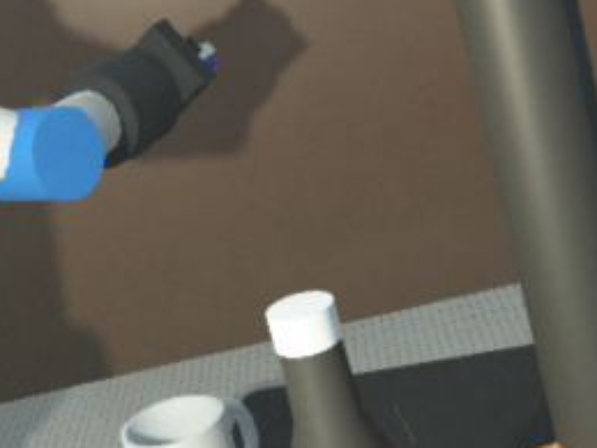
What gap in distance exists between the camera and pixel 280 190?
1.265 m

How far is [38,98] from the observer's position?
1.232 metres

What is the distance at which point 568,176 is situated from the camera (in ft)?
1.692

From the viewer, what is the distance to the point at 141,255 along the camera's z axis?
128.4cm

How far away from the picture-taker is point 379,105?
1.238 m
